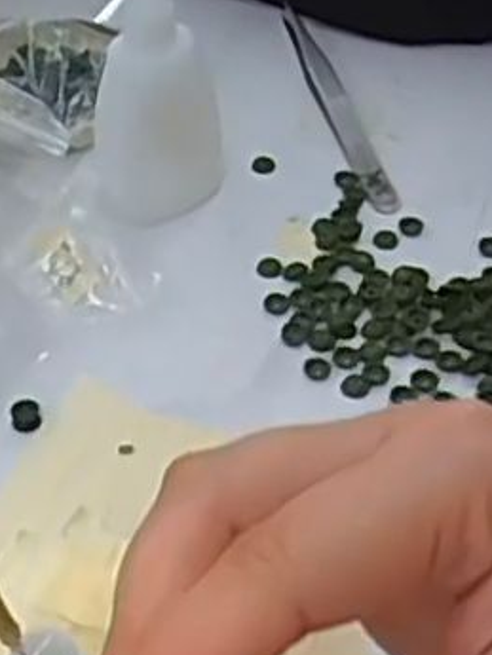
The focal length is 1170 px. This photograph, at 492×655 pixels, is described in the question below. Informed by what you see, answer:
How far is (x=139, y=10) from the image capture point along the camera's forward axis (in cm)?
36.3

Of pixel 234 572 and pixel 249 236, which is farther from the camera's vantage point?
pixel 249 236

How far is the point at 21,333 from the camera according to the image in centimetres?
35.5

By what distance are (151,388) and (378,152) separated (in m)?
0.136

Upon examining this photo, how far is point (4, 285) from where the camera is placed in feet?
1.224

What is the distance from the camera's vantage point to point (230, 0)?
0.503 meters

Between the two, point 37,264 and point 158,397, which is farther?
point 37,264

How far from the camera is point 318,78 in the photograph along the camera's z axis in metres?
0.453

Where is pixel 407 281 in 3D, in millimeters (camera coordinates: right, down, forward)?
(51, -15, 375)

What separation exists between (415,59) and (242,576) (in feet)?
1.088

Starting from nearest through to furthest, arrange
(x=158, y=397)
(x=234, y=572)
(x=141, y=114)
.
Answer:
(x=234, y=572) → (x=158, y=397) → (x=141, y=114)

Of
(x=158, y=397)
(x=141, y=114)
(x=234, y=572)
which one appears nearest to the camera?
(x=234, y=572)

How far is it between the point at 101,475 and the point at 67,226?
0.100 m

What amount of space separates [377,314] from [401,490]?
0.180 meters

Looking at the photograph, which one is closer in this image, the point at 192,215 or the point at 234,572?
the point at 234,572

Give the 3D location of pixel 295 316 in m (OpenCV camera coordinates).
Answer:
(0.015, -0.004, 0.367)

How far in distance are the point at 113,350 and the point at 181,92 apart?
0.294 ft

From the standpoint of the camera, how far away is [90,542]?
0.906 feet

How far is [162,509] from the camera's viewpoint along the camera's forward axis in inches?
7.80

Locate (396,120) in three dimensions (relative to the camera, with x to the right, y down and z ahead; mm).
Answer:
(56, -78, 437)

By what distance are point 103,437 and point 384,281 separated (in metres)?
0.104

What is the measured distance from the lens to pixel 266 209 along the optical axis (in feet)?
1.338

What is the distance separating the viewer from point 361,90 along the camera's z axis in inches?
17.66
